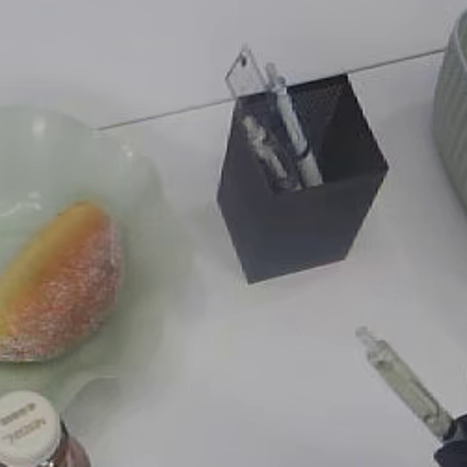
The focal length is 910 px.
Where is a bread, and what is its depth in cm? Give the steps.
Location: (54, 294)
Endpoints: (17, 257), (92, 332)
Size in pixels = √((92 − 17)² + (332 − 257)²) = 106 px
Real size ≈ 6.4 cm
Depth = focal length × real size / size in pixels = 910 × 6.4 / 106 = 54.9 cm
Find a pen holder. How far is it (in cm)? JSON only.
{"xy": [298, 229], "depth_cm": 55.8}
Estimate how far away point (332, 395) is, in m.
0.581
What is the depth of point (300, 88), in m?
0.551
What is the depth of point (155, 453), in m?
0.559
